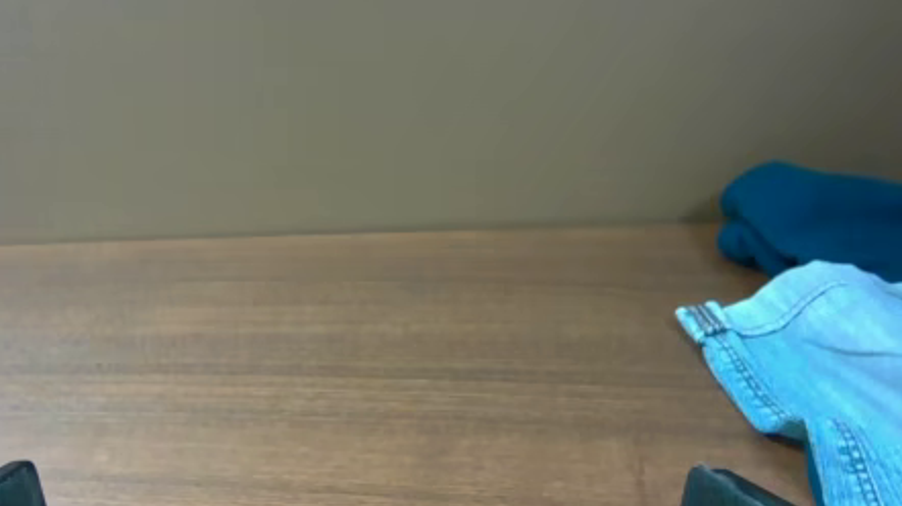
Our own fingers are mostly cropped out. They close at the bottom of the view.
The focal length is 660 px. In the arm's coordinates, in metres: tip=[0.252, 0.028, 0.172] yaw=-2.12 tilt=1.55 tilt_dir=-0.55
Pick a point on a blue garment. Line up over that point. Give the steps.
Blue garment: at (870, 368)
Where the gripper would land: below the picture
Error right in the picture ≈ 0.257 m
Error up in the picture ≈ 0.230 m
Picture right, in the arm's axes = (cos(yaw), sin(yaw)) = (cos(-2.12), sin(-2.12)) = (-0.522, -0.853)
Picture up, in the arm's axes = (-sin(yaw), cos(yaw)) = (0.853, -0.522)
Move = error right × picture right + error up × picture up = 0.257 × (-0.522, -0.853) + 0.230 × (0.853, -0.522) = (0.062, -0.339) m
New position = tip + move = (0.252, 0.028) + (0.062, -0.339) = (0.314, -0.311) m
Length of the move = √(0.062² + (-0.339)²) = 0.345 m
Already lined up (within 0.02 m)? 0.345 ≥ 0.02, so no
